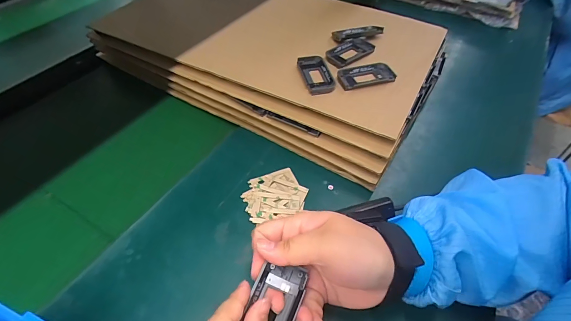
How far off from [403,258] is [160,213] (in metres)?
0.26

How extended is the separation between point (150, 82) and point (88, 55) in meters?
0.15

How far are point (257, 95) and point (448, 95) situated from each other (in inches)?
12.09

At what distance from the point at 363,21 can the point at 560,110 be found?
2.359ft

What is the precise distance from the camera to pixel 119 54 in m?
0.52

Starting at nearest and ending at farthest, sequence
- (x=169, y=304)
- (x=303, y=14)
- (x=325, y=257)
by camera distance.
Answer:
(x=325, y=257)
(x=169, y=304)
(x=303, y=14)

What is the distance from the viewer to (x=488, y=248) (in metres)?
0.26

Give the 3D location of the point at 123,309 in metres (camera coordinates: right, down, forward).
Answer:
(-0.149, 0.136, 0.299)

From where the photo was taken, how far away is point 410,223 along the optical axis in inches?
11.20

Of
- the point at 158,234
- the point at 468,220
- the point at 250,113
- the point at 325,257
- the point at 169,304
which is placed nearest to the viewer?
the point at 325,257

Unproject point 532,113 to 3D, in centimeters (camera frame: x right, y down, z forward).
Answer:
(35.0, -6.7, 45.2)

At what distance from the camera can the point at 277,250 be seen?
251 millimetres

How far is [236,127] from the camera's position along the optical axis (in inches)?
18.13

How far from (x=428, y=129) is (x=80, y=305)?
1.523 ft

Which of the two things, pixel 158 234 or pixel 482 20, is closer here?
pixel 158 234

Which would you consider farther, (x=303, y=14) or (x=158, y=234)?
(x=303, y=14)

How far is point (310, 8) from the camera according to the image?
1.931ft

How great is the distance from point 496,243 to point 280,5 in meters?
0.49

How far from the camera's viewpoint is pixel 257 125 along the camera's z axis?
0.44m

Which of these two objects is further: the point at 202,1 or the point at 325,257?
the point at 202,1

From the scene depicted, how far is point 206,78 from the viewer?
457 mm

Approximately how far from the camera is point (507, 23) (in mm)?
632

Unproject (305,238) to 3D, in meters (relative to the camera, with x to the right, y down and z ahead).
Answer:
(0.016, 0.060, 0.248)
